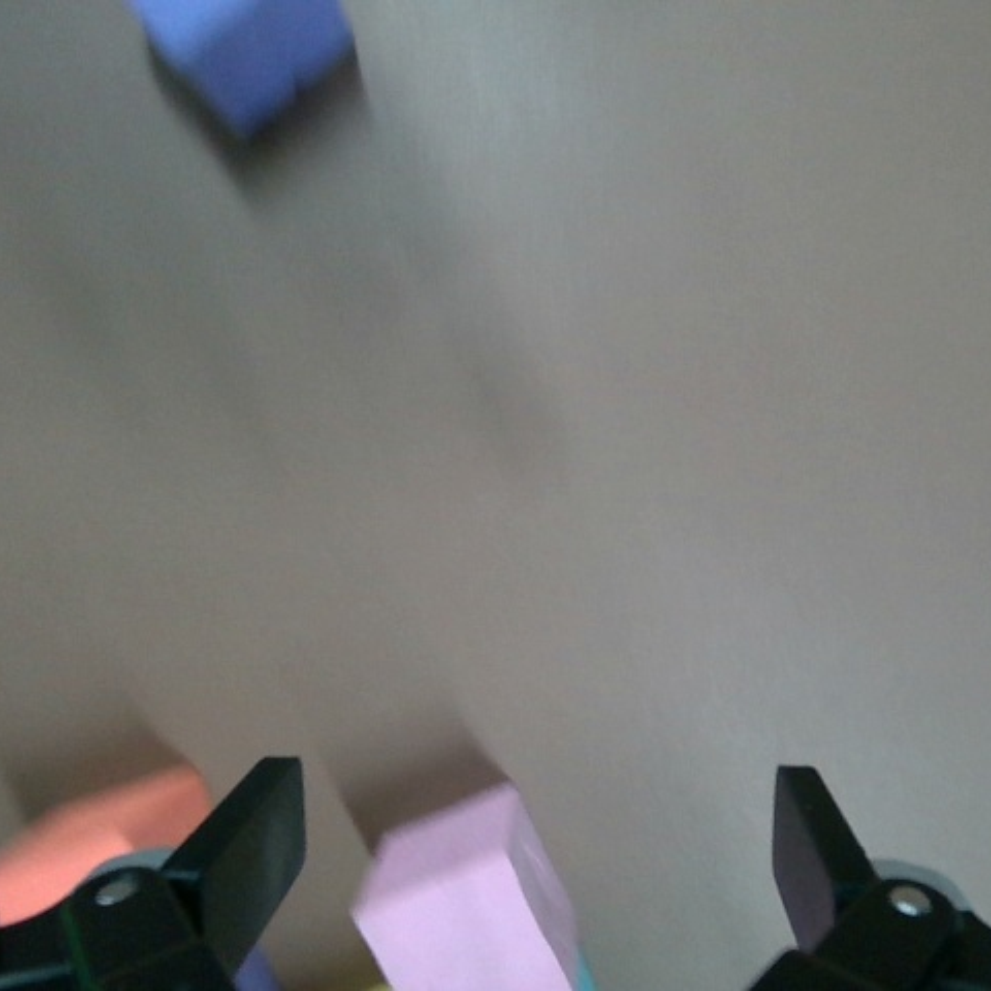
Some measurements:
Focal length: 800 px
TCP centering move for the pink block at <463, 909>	3.4 centimetres left, 8.9 centimetres down
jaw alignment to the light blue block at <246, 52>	11.0 centimetres left, 20.9 centimetres up
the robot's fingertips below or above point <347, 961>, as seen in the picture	above
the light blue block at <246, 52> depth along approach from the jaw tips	13.0 centimetres
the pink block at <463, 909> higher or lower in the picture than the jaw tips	lower
